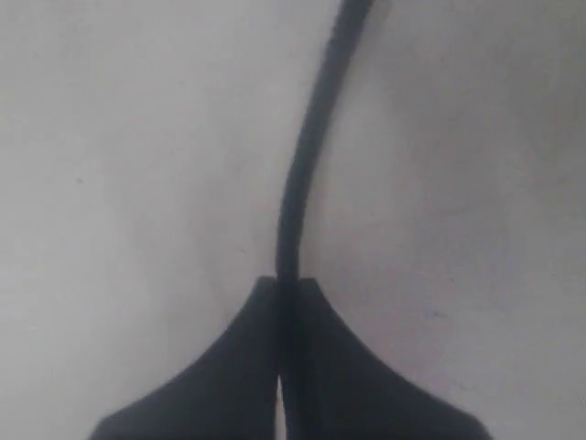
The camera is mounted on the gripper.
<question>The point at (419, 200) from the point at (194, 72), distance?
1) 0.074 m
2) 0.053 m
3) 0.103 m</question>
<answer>1)</answer>
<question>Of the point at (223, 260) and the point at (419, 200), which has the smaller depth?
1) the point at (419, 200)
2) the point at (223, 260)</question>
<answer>1)</answer>
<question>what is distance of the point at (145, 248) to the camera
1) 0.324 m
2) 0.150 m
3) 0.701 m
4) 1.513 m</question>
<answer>2)</answer>
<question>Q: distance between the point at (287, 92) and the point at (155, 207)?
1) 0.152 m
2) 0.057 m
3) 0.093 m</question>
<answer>2)</answer>
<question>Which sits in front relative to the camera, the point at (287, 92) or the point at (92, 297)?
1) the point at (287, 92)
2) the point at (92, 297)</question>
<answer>1)</answer>
